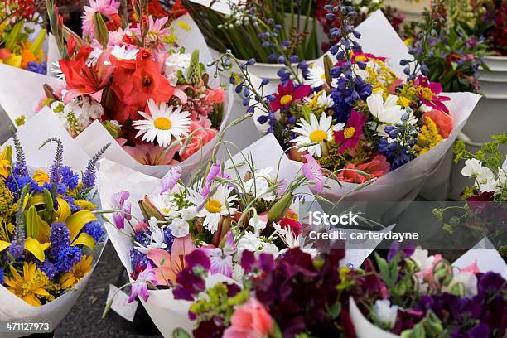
Range to the white daisy at [162, 123] (centimetres)? 155 cm or so.
How far is pixel [221, 262] from where the picture was taken (centimetres)? I'd estimate 125 cm.
Tell me how far into the scene the yellow solidago sprig at [427, 137] sits, measured from the camera. Use centimetres. 157 cm.
What's the 3D distance pixel [348, 69] to the red flower at [138, 84] (centimetres)? 31 cm
What's the distance to the red flower at [138, 84] from the camera position (centimetres)? Roughly 154 cm from the viewpoint.
If I'm looking through this camera, how far away is the blue delphinium at [345, 65] (centimetres)? It's roughly 154 cm from the lens.
